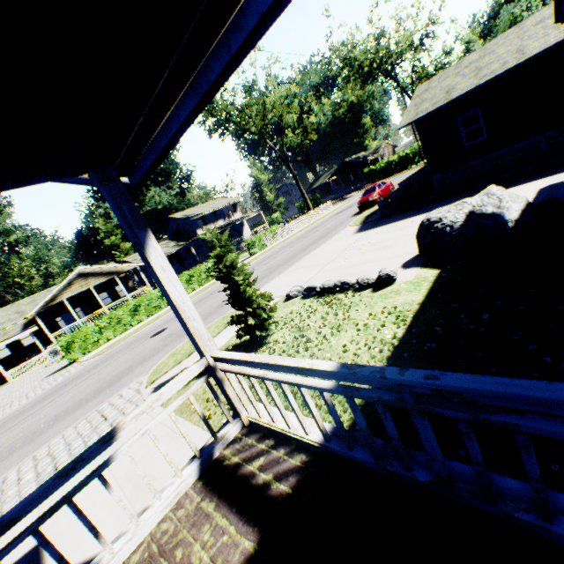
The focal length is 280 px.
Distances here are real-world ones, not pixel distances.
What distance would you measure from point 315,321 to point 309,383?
5.71 meters

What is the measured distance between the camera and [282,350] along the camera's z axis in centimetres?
748

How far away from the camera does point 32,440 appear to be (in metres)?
9.50

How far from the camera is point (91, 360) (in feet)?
57.2

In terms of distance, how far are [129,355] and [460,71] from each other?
79.7 feet

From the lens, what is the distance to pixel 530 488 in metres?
1.78

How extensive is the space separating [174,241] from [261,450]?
156 feet

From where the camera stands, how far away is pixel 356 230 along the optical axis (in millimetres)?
17938

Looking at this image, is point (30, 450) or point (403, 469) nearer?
point (403, 469)

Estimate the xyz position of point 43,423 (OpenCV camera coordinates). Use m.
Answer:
(-8.94, 5.30, 10.57)

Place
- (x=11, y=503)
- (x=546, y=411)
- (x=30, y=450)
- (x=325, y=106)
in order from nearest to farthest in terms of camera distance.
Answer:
(x=546, y=411)
(x=11, y=503)
(x=30, y=450)
(x=325, y=106)

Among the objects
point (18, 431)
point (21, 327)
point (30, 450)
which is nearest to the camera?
point (30, 450)

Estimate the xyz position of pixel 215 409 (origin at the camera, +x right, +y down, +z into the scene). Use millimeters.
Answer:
(-1486, 2843, 6297)

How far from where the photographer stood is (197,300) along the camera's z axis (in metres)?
20.5

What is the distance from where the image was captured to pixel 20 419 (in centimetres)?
1240

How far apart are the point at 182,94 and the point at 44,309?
35.6m

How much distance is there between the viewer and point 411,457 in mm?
2283

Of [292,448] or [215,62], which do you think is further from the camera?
[292,448]

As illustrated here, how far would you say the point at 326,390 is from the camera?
2.29 meters

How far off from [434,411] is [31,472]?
10.1 metres

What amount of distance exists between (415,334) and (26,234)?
6533cm

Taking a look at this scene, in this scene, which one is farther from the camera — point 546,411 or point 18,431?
point 18,431

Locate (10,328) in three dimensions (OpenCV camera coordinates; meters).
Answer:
(-26.32, 4.48, 27.30)
